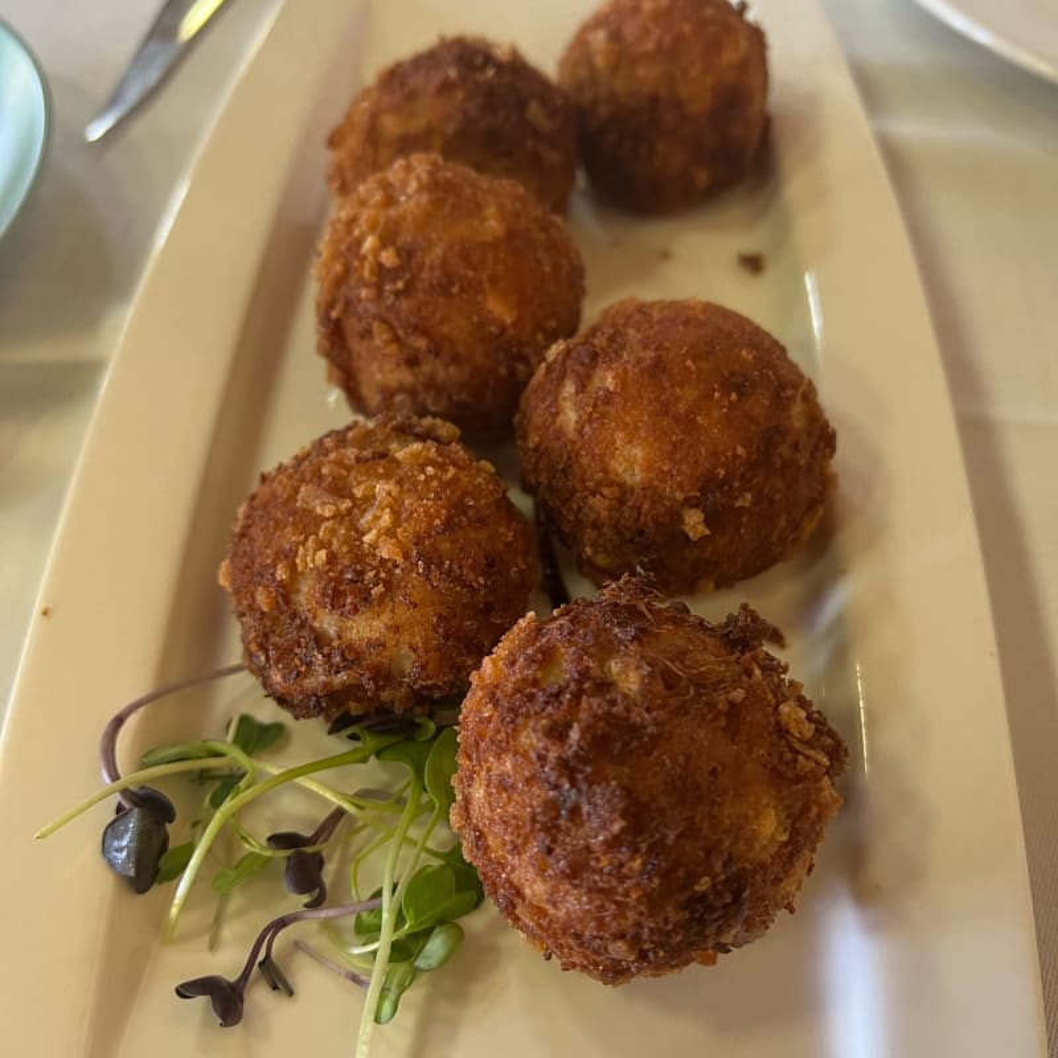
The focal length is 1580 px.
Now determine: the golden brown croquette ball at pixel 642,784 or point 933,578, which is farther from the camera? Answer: When the golden brown croquette ball at pixel 642,784 and point 933,578 are compared by camera distance, the farther is point 933,578.
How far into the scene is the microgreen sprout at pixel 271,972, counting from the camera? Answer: The z-distance from the camera to the microgreen sprout at pixel 271,972 is 19.7 cm.
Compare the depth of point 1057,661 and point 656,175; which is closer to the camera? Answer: Of point 656,175 and point 1057,661, the one nearer the lens is point 1057,661.
